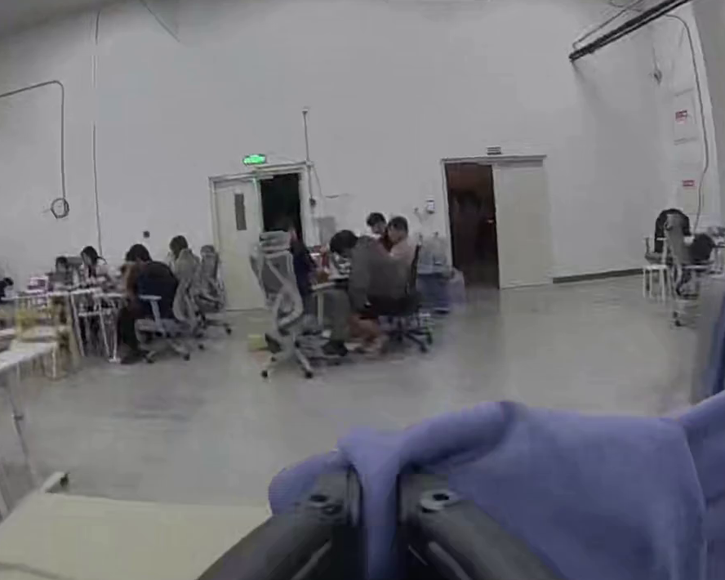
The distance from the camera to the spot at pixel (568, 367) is three hundred forty-five centimetres.
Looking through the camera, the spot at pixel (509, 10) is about six hundred forty-three centimetres away.
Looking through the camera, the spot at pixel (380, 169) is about six hundred seventy-four centimetres away.
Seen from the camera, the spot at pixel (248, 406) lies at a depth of three hundred twenty centimetres.
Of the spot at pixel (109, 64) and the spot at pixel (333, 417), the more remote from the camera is the spot at pixel (109, 64).
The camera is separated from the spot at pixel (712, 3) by five hundred sixteen centimetres.
